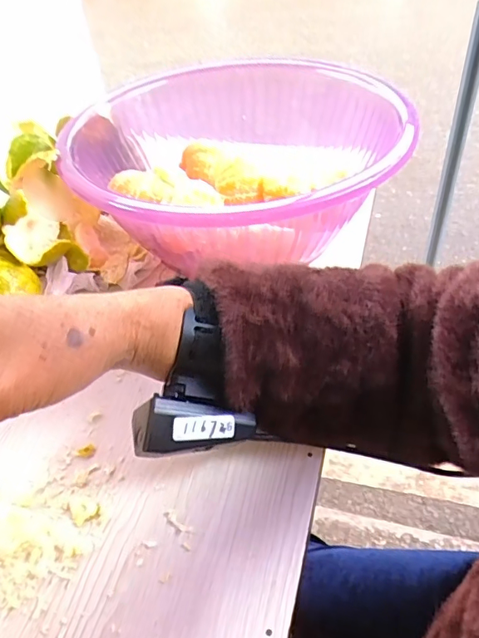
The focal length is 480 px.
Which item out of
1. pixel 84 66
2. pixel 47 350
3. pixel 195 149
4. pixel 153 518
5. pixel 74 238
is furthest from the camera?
pixel 84 66

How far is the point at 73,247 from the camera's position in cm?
44.0

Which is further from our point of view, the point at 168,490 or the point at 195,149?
the point at 195,149

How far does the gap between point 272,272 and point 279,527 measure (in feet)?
0.507

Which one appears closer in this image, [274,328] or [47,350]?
[47,350]

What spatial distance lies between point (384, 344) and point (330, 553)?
0.386m

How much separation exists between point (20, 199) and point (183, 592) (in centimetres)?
32.4

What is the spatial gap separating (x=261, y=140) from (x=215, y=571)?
51.4 centimetres

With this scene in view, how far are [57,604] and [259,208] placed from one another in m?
0.272

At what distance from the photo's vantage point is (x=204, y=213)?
0.336 m

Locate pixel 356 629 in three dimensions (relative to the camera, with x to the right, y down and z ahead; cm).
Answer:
(11.9, 31.5, 48.8)

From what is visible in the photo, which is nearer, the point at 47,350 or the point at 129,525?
the point at 47,350

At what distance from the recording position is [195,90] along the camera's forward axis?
54.8 cm

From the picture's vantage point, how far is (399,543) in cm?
102.1

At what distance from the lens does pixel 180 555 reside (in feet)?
0.932

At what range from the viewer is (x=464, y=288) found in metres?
0.291

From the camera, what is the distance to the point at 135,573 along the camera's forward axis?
0.279m

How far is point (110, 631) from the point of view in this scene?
0.850 feet

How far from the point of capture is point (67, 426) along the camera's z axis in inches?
13.97

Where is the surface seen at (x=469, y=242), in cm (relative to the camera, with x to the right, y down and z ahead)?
(81.7, -27.0, 170.8)

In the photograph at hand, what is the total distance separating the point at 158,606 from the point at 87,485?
91 mm

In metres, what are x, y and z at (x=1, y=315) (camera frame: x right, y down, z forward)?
(-0.112, -0.002, 0.225)

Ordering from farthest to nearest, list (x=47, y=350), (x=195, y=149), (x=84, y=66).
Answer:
1. (x=84, y=66)
2. (x=195, y=149)
3. (x=47, y=350)
